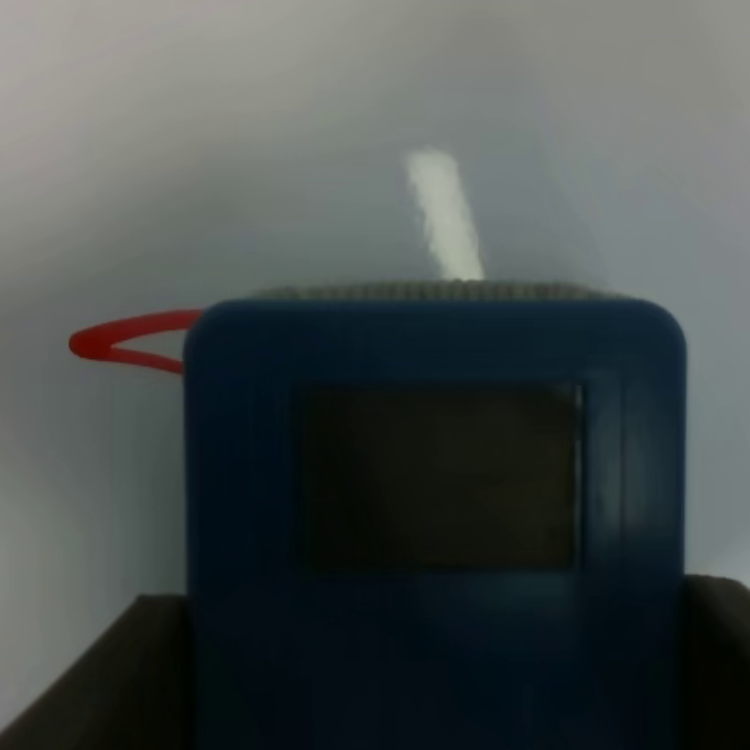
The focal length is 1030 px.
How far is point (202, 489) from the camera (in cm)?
11.0
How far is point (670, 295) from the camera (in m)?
0.147
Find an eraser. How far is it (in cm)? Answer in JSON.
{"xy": [434, 568], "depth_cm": 11.1}
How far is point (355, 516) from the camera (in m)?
0.110
